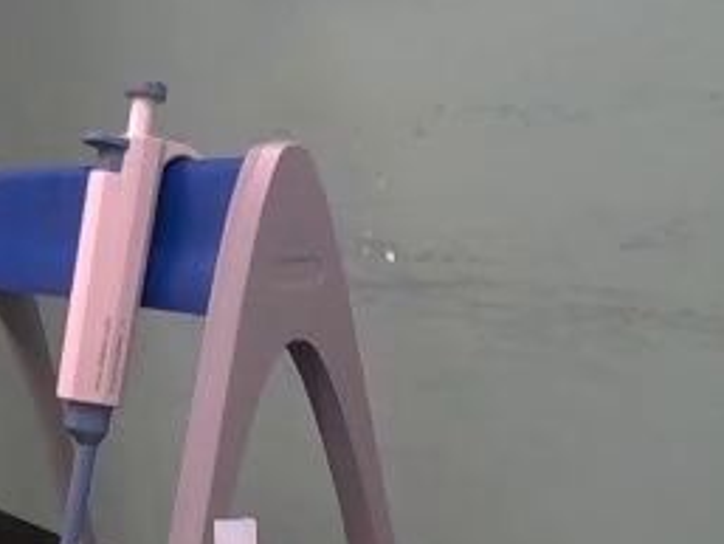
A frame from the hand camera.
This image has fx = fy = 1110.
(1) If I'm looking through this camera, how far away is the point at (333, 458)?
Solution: 50.3 centimetres
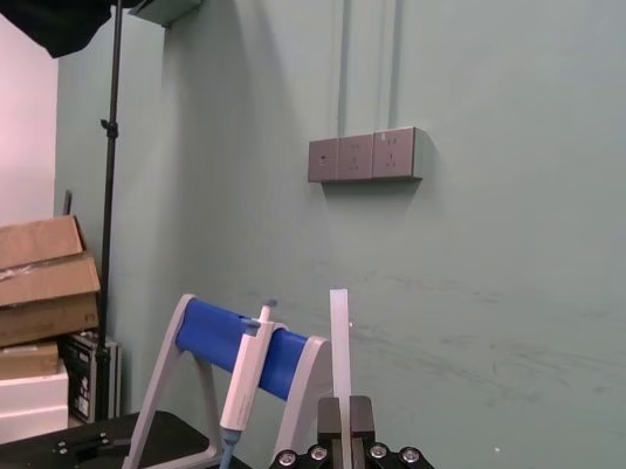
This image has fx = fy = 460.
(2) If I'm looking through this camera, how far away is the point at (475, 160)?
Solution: 74.3 centimetres
